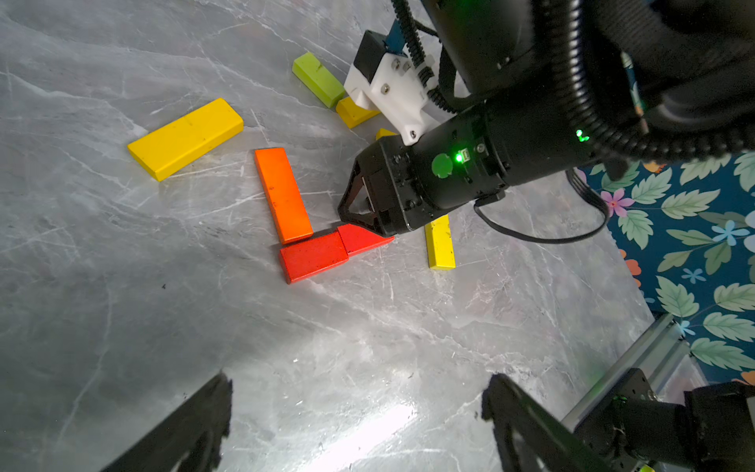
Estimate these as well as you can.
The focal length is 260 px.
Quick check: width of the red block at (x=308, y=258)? 30 mm
